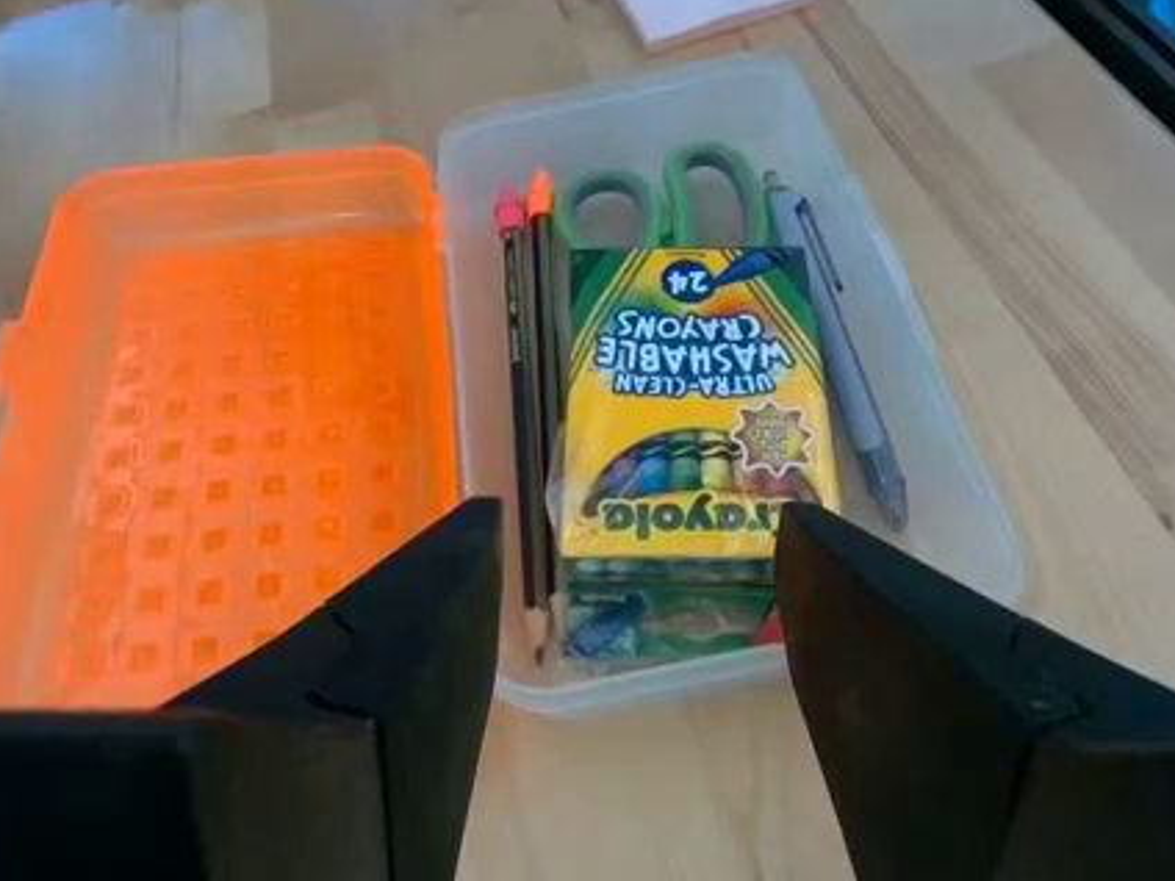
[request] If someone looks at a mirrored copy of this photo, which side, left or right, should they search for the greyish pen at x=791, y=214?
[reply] Left.
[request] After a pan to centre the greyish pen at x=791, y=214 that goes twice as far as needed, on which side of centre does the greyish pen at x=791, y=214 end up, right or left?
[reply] Left.
